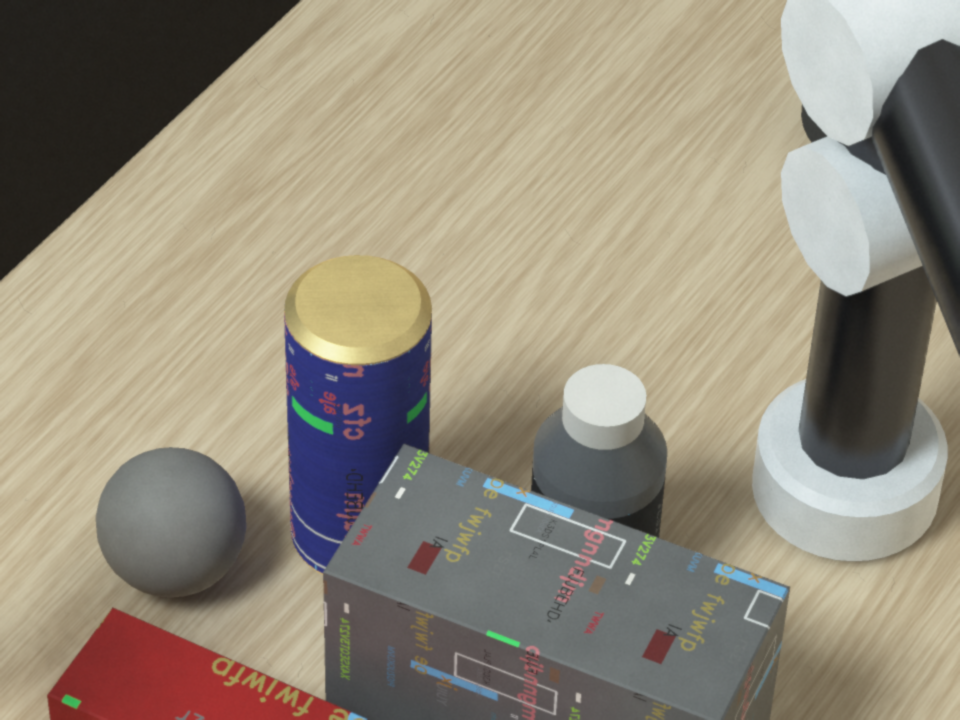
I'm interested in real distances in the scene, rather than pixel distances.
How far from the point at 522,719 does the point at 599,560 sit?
62mm

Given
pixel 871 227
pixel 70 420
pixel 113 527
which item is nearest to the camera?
pixel 871 227

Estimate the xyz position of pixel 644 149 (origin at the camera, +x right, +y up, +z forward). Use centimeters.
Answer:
(7.1, 9.1, 141.2)

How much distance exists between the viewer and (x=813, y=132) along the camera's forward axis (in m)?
1.407

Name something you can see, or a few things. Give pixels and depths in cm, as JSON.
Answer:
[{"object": "can", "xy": [351, 390], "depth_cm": 116.2}]

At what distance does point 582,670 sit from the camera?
1109 millimetres

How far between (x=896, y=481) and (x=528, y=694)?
0.194 meters

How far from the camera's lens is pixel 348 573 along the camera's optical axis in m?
1.134

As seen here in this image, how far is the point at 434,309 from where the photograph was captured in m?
1.346

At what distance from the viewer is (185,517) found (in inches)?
47.42

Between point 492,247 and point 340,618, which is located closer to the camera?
point 340,618

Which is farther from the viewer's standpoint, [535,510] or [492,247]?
[492,247]

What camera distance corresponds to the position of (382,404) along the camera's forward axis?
3.839ft

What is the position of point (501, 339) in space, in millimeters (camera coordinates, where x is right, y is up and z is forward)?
(9, 8, 1336)

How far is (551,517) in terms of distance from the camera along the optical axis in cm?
115.3

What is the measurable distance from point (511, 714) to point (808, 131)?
371mm

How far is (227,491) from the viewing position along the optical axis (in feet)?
3.999

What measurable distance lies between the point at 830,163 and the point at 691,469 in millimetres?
201
